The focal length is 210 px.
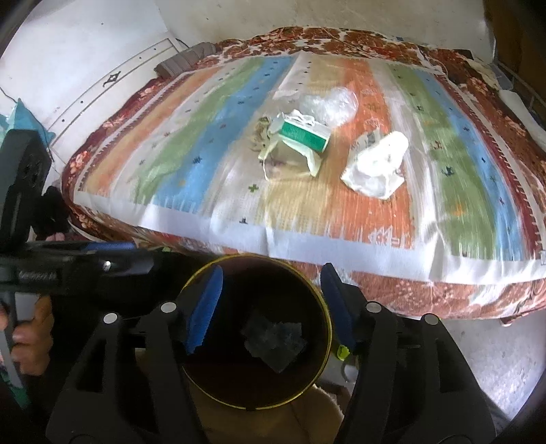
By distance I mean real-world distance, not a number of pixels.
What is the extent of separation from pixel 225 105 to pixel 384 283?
0.566 meters

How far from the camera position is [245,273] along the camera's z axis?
374 millimetres

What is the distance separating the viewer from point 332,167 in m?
0.318

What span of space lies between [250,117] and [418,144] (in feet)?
1.227

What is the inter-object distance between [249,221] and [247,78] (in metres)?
0.595

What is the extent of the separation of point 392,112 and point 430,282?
38.2 cm

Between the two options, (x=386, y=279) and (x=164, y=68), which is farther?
(x=164, y=68)

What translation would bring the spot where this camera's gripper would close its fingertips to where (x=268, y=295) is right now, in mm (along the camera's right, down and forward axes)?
(-8, 158, 359)

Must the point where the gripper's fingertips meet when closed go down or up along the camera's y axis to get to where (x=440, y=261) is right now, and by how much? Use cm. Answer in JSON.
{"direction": "down", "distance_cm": 2.5}

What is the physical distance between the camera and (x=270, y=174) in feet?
1.079

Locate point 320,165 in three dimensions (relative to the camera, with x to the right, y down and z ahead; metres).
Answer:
(0.079, -0.082, 0.325)

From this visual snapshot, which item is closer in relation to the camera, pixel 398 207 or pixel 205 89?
pixel 398 207

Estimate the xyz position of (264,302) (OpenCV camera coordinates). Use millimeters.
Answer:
(-16, 213, 488)

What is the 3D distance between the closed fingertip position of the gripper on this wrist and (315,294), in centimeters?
16.7

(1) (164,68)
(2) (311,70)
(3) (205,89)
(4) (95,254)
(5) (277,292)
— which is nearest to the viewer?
(4) (95,254)

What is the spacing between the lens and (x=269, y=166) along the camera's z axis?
0.340m

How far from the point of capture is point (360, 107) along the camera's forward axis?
0.412 metres

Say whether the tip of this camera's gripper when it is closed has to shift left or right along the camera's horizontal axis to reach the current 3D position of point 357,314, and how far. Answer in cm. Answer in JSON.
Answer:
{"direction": "right", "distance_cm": 3.3}

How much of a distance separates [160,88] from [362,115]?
1.028 meters

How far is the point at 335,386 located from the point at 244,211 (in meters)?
0.714

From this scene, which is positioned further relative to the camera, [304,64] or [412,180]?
[304,64]

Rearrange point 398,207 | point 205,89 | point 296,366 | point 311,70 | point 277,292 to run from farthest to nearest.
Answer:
point 205,89 > point 311,70 > point 277,292 > point 296,366 > point 398,207

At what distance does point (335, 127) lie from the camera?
37.9 cm

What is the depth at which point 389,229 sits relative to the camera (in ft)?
0.808

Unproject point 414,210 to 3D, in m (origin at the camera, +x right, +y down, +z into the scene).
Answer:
(0.207, -0.008, 0.251)

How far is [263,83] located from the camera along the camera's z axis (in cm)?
57.0

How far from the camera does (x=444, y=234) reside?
22.6 cm
